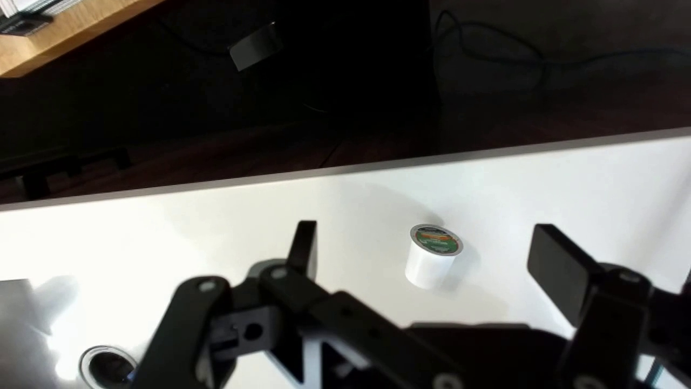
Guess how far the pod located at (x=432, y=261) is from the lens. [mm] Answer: 349 millimetres
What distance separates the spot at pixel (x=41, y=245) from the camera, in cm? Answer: 44.0 centimetres
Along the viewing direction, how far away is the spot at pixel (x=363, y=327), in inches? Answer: 3.4 inches
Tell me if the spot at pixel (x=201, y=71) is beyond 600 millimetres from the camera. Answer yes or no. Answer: yes
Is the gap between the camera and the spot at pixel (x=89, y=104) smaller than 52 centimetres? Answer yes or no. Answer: no
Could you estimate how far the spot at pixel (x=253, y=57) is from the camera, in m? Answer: 1.124 metres
